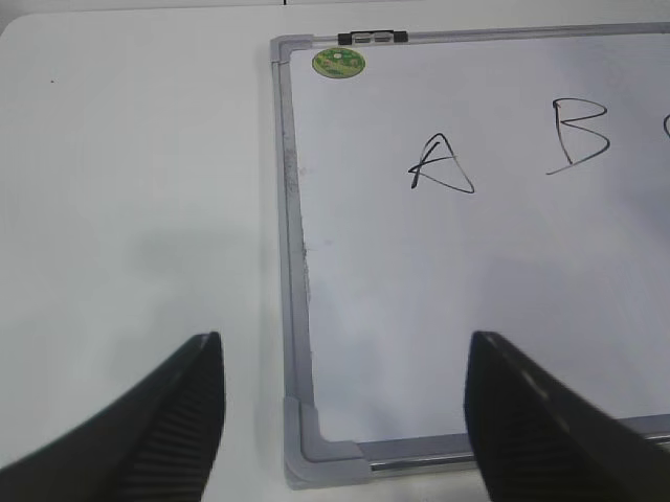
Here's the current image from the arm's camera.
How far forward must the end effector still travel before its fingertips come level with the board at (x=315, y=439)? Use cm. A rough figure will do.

11

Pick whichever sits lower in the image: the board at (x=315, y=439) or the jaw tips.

the board at (x=315, y=439)

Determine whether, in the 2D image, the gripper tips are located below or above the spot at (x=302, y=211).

below

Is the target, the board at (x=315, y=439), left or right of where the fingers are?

left

